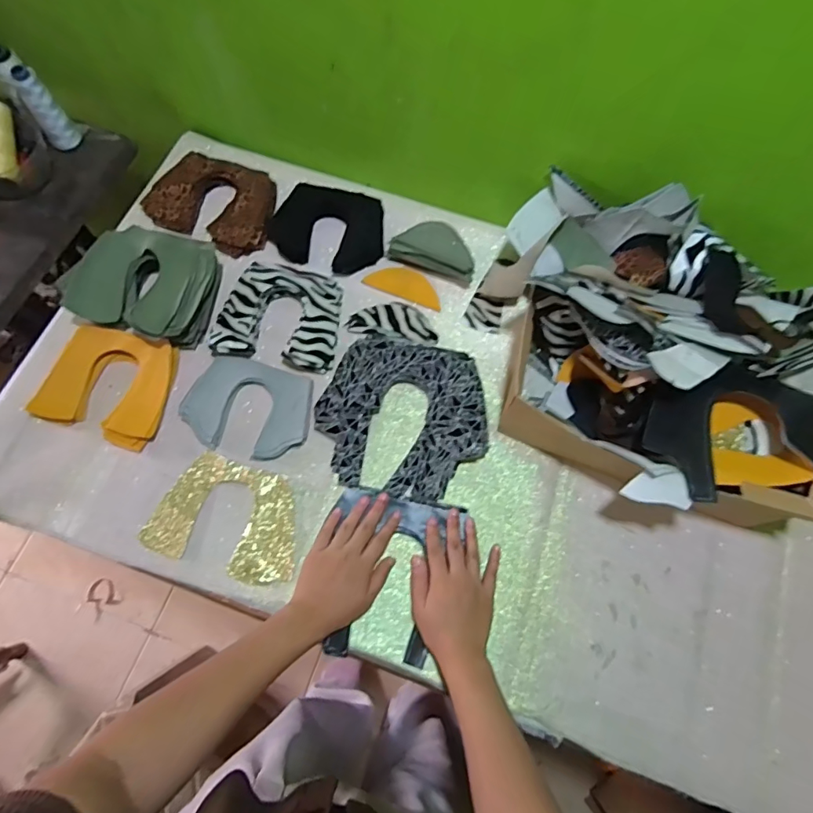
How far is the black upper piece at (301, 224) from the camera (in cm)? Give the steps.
Opposite edges: (268, 228), (383, 228)
Physical size ≈ 16.6 cm
Apparent size = 383 − 268 = 115 px
Focal length ≈ 500 px
Distance from the camera = focal length × physical size ÷ apparent size = 500 × 16.6 ÷ 115 = 72.2 cm
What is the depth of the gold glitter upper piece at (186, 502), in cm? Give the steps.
Opposite edges: (148, 519), (294, 569)
Physical size ≈ 18.0 cm
Apparent size = √((294 − 148)² + (569 − 519)²) = 154 px
Distance from the camera = focal length × physical size ÷ apparent size = 500 × 18.0 ÷ 154 = 58.4 cm
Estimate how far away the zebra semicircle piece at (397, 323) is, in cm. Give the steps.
Opposite edges: (346, 321), (438, 336)
Physical size ≈ 12.6 cm
Apparent size = √((438 − 346)² + (336 − 321)²) = 93 px
Distance from the camera = focal length × physical size ÷ apparent size = 500 × 12.6 ÷ 93 = 67.7 cm
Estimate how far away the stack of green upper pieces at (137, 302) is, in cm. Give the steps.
Opposite edges: (58, 281), (209, 323)
Physical size ≈ 20.4 cm
Apparent size = √((209 − 58)² + (323 − 281)²) = 157 px
Distance from the camera = focal length × physical size ÷ apparent size = 500 × 20.4 ÷ 157 = 65.0 cm
